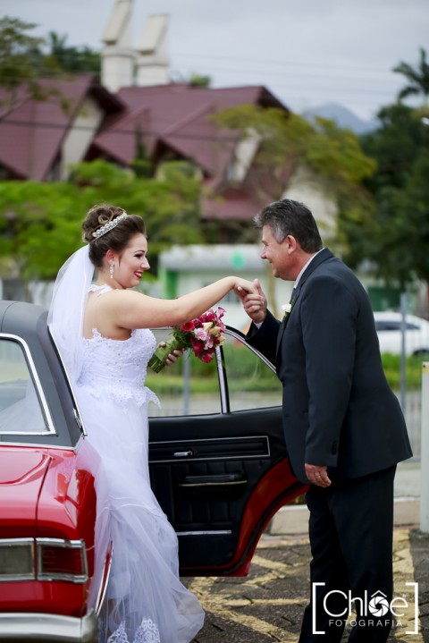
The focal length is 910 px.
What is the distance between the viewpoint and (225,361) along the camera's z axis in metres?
5.10

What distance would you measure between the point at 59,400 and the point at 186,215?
30.3 m

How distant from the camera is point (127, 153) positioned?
40656 mm

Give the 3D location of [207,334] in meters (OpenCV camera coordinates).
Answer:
(-0.03, 0.06, 4.64)

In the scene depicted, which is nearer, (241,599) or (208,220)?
(241,599)

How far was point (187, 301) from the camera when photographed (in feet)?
13.9

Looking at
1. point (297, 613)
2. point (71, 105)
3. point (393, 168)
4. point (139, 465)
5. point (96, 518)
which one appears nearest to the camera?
point (96, 518)

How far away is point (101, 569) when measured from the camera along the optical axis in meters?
3.54

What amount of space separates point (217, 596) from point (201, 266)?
32555 mm

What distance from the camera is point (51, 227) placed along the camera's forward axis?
25.4 m

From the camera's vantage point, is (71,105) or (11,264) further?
(71,105)

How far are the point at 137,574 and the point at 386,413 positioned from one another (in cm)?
130

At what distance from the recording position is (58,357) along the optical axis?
12.7 feet

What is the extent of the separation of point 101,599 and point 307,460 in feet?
3.30

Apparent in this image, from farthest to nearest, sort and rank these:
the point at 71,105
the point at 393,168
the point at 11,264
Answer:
1. the point at 393,168
2. the point at 71,105
3. the point at 11,264

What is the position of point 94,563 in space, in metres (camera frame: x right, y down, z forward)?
(-0.45, 0.90, 3.37)

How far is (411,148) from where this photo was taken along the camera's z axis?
152 feet

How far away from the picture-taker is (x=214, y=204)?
39750mm

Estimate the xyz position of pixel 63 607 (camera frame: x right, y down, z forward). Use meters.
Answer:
(-0.52, 0.98, 3.11)

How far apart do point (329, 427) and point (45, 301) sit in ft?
61.2

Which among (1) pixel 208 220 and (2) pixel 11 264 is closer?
(2) pixel 11 264

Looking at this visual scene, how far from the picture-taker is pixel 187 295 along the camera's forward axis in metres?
4.30

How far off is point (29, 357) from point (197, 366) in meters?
6.85
